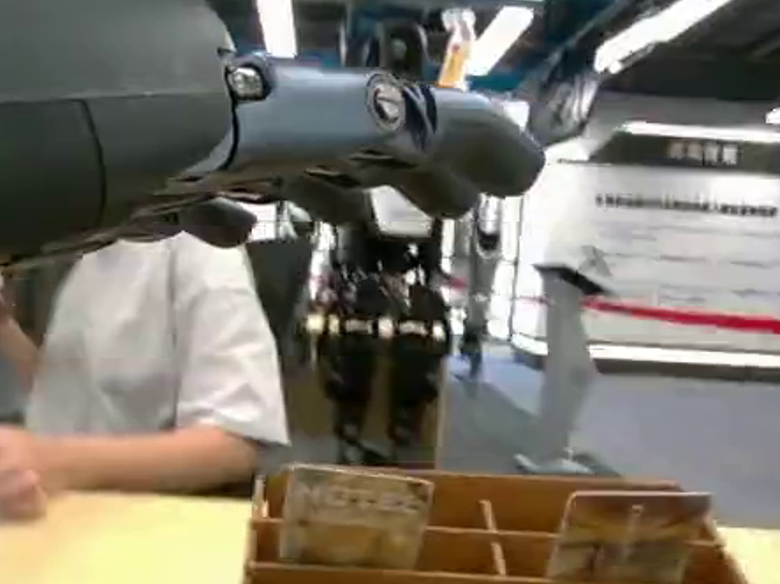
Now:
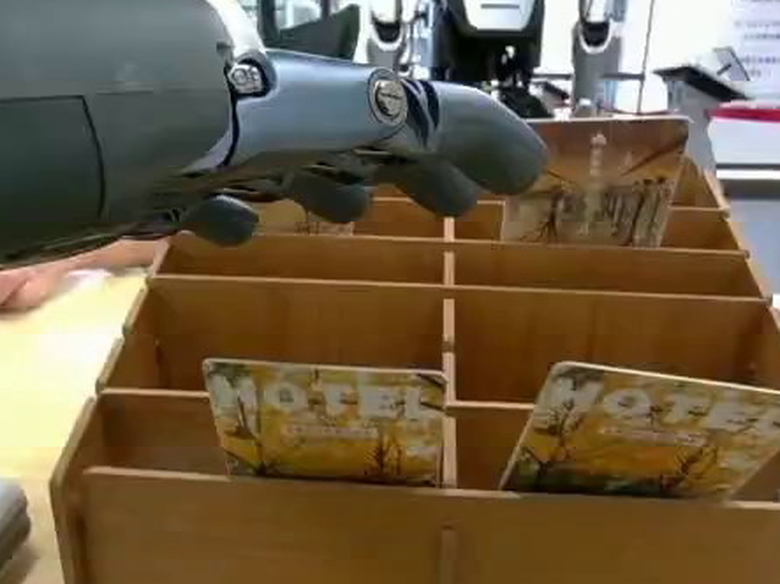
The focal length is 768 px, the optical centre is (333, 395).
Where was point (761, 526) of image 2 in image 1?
out of view
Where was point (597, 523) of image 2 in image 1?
out of view
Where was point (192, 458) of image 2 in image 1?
out of view
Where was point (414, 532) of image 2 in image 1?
out of view
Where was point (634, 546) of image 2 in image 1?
out of view
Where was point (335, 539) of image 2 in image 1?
out of view
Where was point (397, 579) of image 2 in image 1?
out of view
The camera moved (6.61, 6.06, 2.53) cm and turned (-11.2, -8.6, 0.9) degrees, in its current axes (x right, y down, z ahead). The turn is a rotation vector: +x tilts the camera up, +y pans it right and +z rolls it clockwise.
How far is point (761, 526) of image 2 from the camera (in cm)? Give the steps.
Same point in image 1: out of view, so can't triangulate
Depth by eye ~ 16.8 cm
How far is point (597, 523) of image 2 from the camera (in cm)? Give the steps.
Same point in image 1: out of view, so can't triangulate
Depth by eye ~ 17.1 cm
